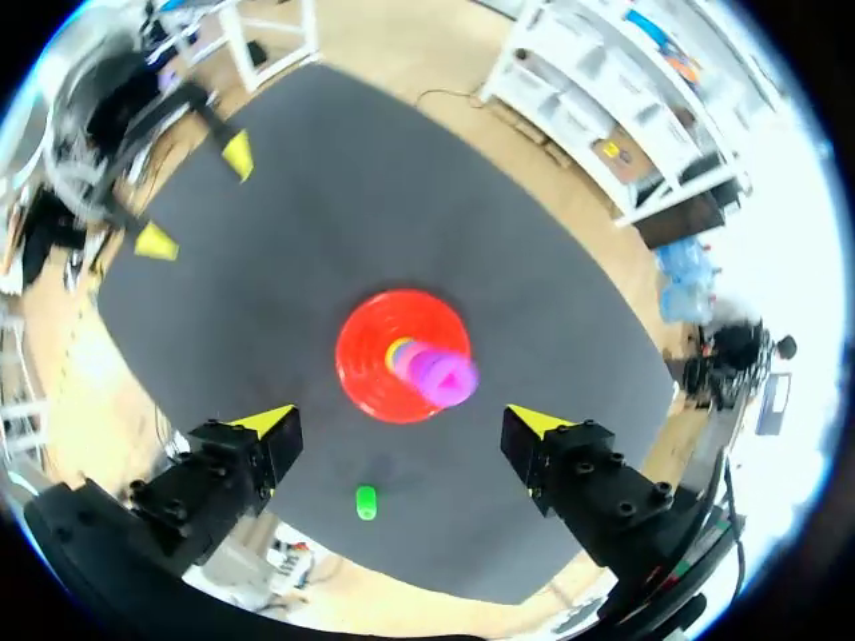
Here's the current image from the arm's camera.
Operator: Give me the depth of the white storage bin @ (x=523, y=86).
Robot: 96.8 cm.
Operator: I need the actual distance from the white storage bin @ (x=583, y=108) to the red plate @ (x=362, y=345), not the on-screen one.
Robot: 144.7 cm.
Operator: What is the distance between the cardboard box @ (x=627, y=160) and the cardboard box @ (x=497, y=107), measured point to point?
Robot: 73.8 cm.
